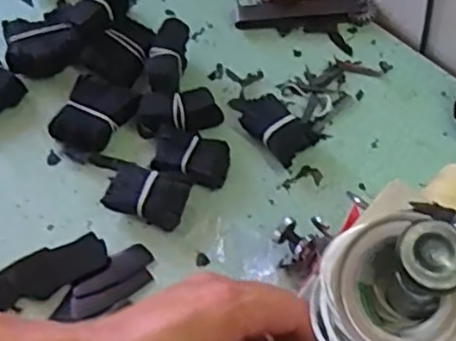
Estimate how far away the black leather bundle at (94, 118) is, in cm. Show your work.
Opposite edges: (115, 84), (74, 150)
Real size ~ 7.4 cm
Size in the image = sqrt((115 - 74)**2 + (150 - 84)**2) = 78 px
Focal length ~ 650 px
Distance = focal length * real size / size in the image = 650 * 7.4 / 78 = 61.7 cm
